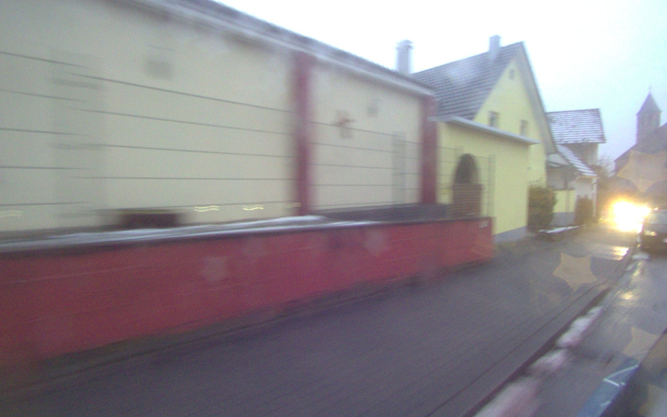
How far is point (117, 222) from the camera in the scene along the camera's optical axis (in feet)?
13.7

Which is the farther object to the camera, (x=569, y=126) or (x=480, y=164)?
(x=569, y=126)

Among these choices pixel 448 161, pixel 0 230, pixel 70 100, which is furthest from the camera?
pixel 448 161

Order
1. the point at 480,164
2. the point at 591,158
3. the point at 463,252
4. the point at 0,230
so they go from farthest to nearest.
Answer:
the point at 591,158
the point at 480,164
the point at 463,252
the point at 0,230

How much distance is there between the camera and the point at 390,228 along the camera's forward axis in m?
5.37

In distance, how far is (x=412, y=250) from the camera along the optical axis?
19.2 feet

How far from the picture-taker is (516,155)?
12941mm

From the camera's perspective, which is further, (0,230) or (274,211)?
(274,211)

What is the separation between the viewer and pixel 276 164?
20.2 ft

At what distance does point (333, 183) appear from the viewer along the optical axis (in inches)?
280

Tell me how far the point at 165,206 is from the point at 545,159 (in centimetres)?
2128

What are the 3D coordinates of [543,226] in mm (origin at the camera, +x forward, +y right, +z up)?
(17128, 10150, -845)

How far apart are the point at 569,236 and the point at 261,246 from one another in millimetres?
13858

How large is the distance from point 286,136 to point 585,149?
28.7 meters

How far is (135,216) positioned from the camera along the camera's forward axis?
4269 millimetres

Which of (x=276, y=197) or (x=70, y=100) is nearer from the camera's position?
(x=70, y=100)

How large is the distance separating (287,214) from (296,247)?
2.26 m

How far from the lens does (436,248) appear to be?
636 cm

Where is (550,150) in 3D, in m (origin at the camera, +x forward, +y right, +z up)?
(20.67, 12.67, 3.26)

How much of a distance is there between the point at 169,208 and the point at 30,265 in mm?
2389

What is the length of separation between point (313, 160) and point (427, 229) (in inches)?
92.2

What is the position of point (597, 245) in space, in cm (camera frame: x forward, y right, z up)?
(1260, 937, -127)

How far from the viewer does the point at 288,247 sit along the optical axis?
404cm
